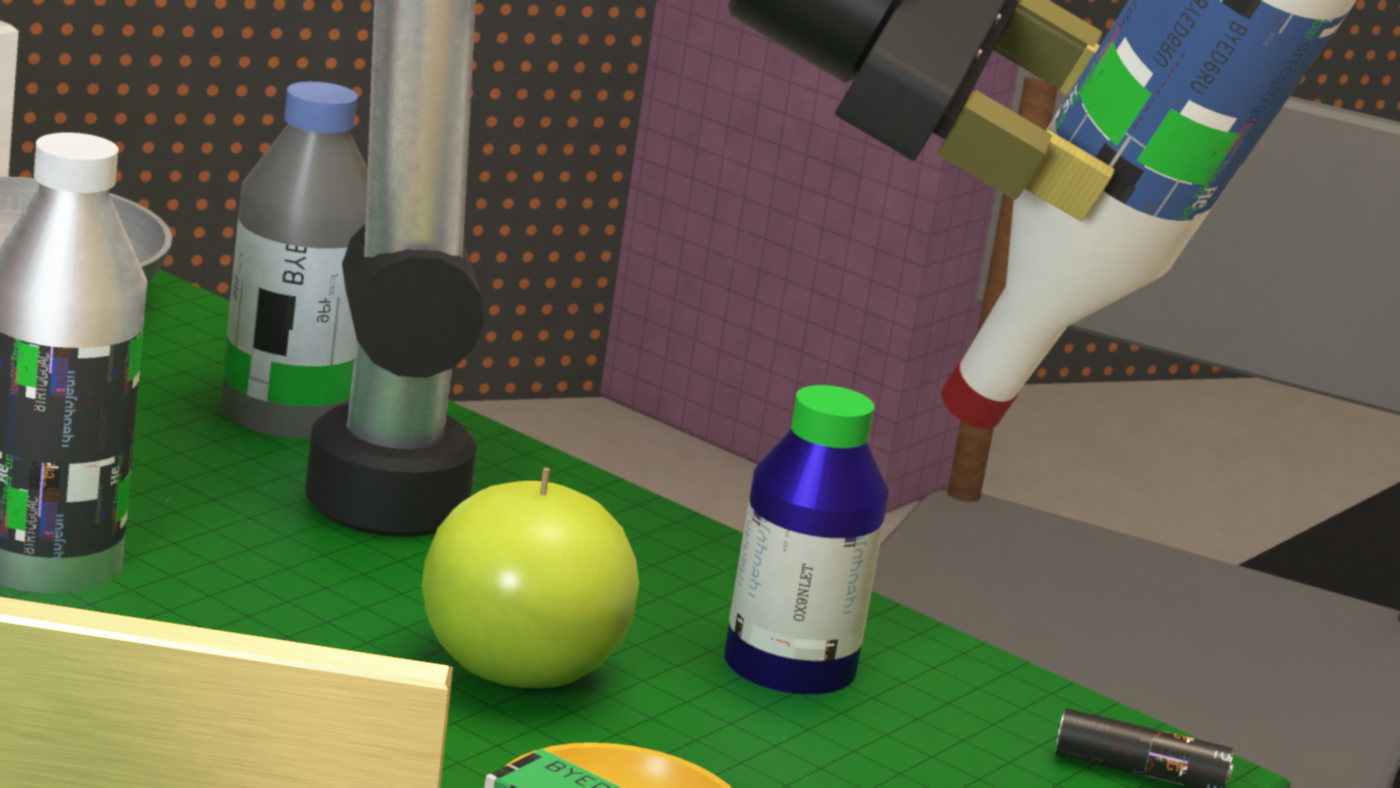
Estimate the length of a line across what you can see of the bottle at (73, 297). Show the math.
True span ~ 17.7 cm
Edges: (73, 133), (73, 591)
Span in the image = 591 - 133 = 458 px
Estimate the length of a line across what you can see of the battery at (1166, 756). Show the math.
True span ~ 6.6 cm
Edges: (1059, 731), (1231, 772)
Span in the image = sqrt((1231 - 1059)**2 + (772 - 731)**2) = 177 px
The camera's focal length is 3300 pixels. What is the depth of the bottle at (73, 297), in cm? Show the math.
Distance from the camera = focal length * true span / span in the image = 3300 * 17.7 / 458 = 127.5 cm
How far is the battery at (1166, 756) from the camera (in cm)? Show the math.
Distance from the camera = focal length * true span / span in the image = 3300 * 6.6 / 177 = 123.1 cm
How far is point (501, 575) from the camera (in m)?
1.207
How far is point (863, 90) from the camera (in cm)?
132.8
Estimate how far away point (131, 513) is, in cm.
134.2
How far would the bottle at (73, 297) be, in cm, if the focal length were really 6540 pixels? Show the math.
Distance from the camera = focal length * true span / span in the image = 6540 * 17.7 / 458 = 252.7 cm
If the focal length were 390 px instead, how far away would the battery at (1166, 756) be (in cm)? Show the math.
Distance from the camera = focal length * true span / span in the image = 390 * 6.6 / 177 = 14.5 cm
